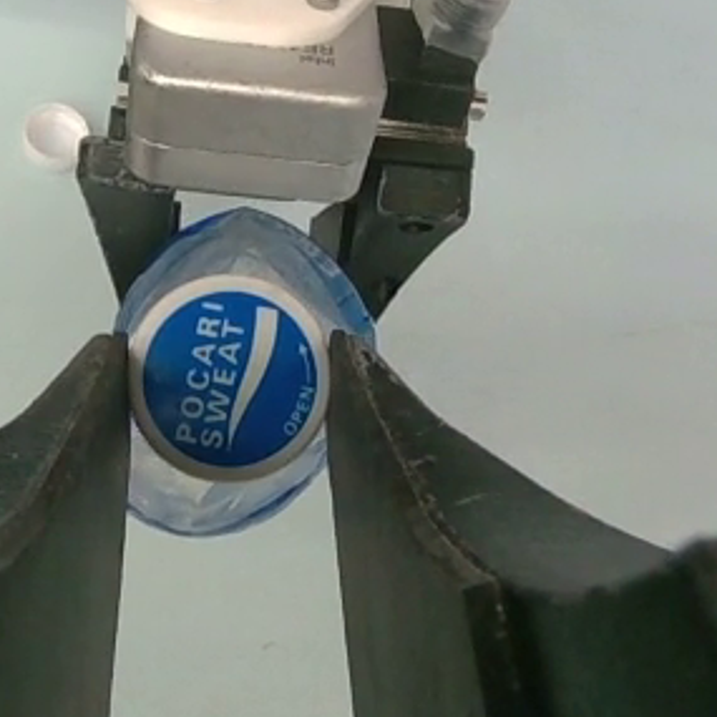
Question: Considering the gripper fingers open to 5 cm, is the blue label narrow enough to fit between them? Yes or no?
Answer: yes

Question: which way would the blue label have to go, left or right, to be in the middle of the frame horizontally?
Answer: right

